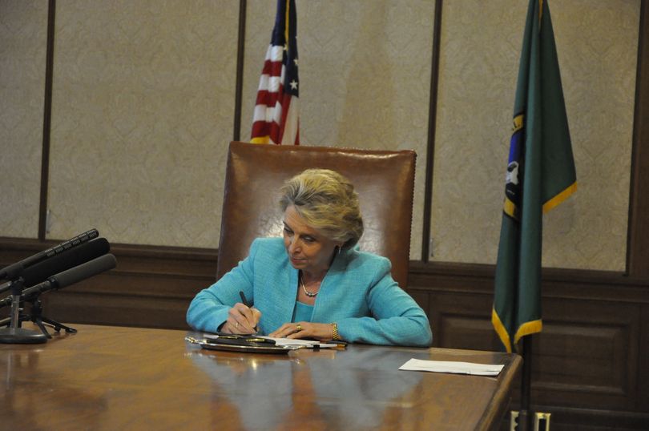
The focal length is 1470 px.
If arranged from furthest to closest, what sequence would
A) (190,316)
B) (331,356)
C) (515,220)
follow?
(515,220)
(190,316)
(331,356)

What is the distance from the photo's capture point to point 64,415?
2083mm

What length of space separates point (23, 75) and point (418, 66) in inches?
91.1

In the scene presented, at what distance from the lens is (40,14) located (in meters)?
8.49

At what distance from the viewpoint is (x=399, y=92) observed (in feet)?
26.6

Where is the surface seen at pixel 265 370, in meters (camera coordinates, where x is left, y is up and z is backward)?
(0.12, -0.31, -2.97)

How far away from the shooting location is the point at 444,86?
8032 millimetres

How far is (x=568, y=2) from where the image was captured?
7.87 m

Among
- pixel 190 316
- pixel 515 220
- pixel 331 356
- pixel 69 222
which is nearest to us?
pixel 331 356

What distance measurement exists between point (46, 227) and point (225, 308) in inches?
178

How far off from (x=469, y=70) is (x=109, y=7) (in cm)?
213

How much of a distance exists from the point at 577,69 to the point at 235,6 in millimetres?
1945

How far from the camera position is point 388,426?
214 cm

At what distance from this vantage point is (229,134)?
27.2 feet

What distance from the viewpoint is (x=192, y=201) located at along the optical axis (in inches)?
330

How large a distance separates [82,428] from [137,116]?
657 cm

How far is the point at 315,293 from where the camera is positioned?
453 centimetres

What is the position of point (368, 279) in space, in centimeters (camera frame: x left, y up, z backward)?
(-13, -19, -445)

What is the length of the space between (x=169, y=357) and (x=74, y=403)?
930mm

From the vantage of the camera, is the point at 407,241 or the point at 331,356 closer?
the point at 331,356

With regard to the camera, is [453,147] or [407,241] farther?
[453,147]

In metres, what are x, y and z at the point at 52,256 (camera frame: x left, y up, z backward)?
(0.65, -0.10, -3.50)

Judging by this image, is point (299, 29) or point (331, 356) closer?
point (331, 356)
